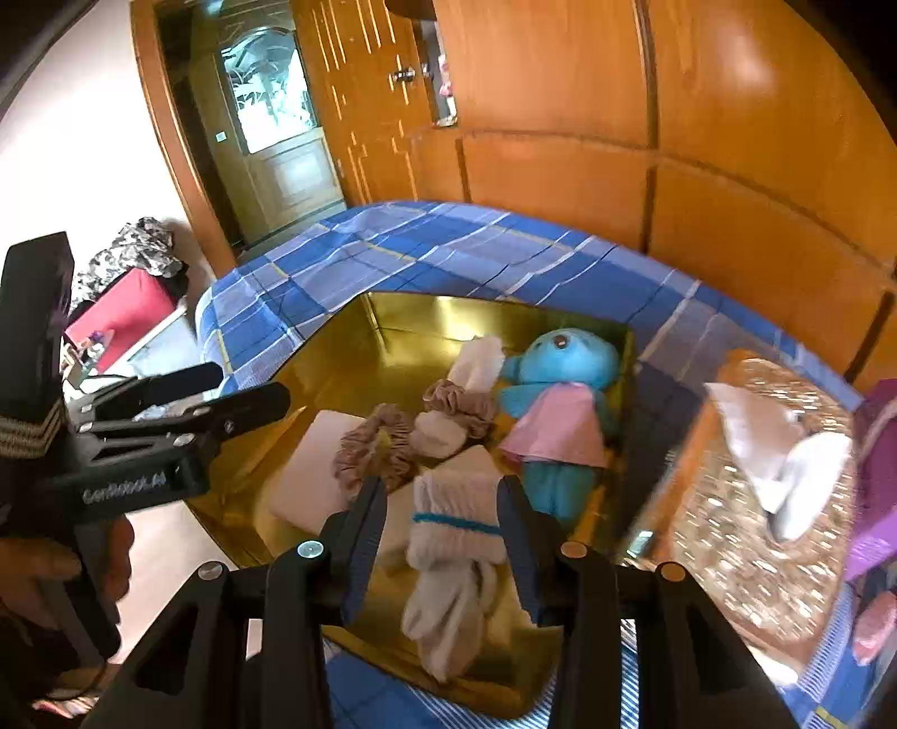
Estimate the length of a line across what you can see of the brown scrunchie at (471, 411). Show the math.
Physical span ≈ 5.3 cm
Edge pixels: (431, 385), (491, 421)
Span in the image = √((491 - 431)² + (421 - 385)²) = 70 px
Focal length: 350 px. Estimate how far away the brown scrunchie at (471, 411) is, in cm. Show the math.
Distance from the camera = focal length × physical span / span in the image = 350 × 5.3 / 70 = 26.5 cm
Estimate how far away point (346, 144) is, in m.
1.427
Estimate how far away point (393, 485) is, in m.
0.231
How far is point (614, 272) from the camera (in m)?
0.386
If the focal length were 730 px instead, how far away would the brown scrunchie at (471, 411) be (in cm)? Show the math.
Distance from the camera = focal length × physical span / span in the image = 730 × 5.3 / 70 = 55.3 cm
